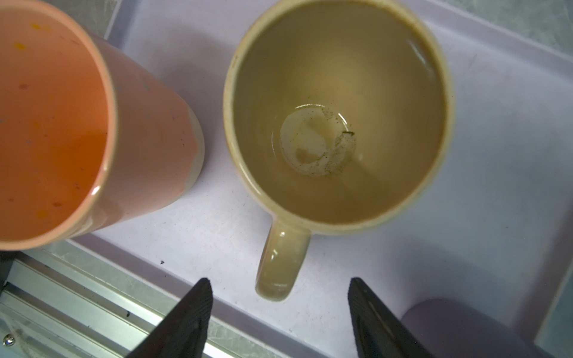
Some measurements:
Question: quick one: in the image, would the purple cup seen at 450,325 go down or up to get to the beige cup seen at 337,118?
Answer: up

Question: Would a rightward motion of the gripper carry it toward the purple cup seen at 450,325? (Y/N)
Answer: Y.

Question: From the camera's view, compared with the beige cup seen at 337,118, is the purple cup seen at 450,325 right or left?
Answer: right

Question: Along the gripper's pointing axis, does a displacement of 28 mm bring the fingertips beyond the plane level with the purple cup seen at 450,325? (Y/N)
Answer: Y.

